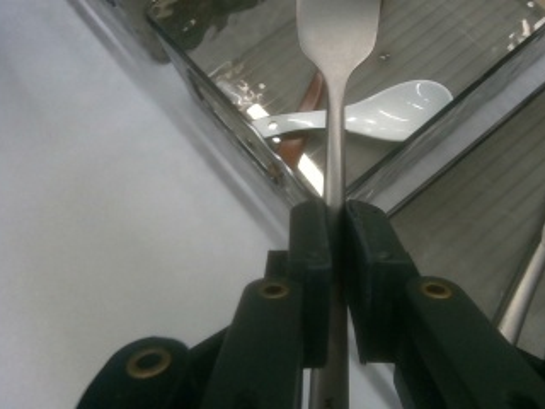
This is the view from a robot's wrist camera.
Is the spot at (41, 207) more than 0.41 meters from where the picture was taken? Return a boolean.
false
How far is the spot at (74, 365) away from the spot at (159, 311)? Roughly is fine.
0.06 meters
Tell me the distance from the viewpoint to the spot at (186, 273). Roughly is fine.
0.24 meters
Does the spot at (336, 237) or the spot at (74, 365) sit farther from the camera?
the spot at (74, 365)
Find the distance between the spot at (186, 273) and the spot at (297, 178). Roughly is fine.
0.11 meters
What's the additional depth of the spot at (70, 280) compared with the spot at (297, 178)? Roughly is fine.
0.08 meters
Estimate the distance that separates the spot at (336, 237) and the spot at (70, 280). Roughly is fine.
0.21 meters
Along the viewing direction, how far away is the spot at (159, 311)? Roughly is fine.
0.23 meters
